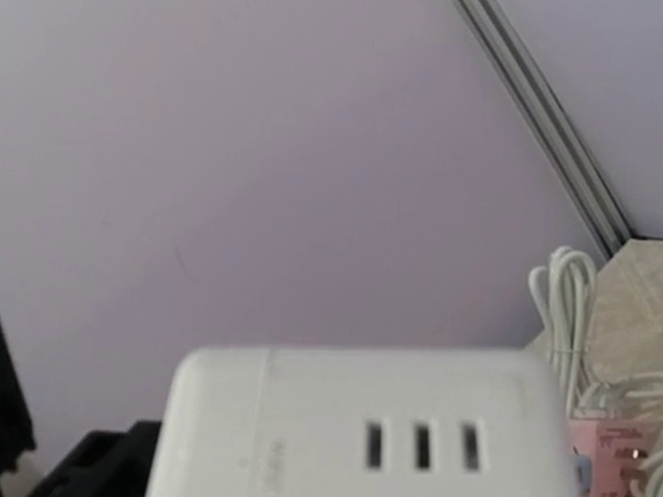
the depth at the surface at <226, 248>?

Estimated at 0.705 m.

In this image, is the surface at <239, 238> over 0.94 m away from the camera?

no

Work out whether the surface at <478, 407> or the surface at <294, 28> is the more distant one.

The surface at <294, 28> lies farther out.

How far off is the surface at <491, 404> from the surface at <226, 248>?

Close to 0.619 m.

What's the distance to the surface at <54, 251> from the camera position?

Its depth is about 0.643 m.

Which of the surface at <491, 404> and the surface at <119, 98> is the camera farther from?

The more distant is the surface at <119, 98>.

